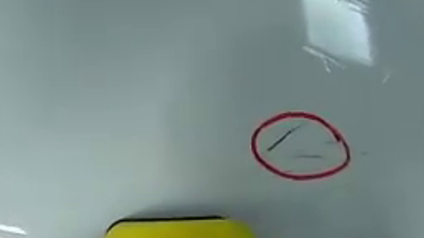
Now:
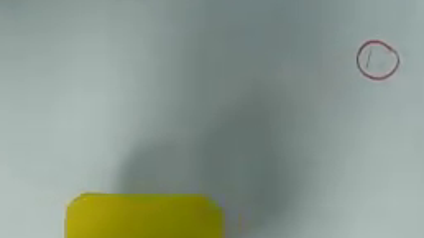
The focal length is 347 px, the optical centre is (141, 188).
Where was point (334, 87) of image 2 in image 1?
[178, 158]
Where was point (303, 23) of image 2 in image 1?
[180, 48]
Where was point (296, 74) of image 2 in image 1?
[117, 116]
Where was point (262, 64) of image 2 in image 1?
[69, 86]
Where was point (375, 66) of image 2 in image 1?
[289, 154]
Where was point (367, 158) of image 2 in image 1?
out of view
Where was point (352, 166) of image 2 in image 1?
out of view
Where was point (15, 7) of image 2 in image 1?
out of view
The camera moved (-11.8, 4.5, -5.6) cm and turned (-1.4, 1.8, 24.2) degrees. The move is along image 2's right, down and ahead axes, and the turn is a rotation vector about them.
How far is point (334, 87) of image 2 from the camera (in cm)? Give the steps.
Match in image 1: (178, 158)
Lens distortion: too large to triangulate
Estimated depth ≈ 18.8 cm
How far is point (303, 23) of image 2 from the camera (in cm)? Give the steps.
Match in image 1: (180, 48)
Lens distortion: too large to triangulate
Estimated depth ≈ 18.8 cm
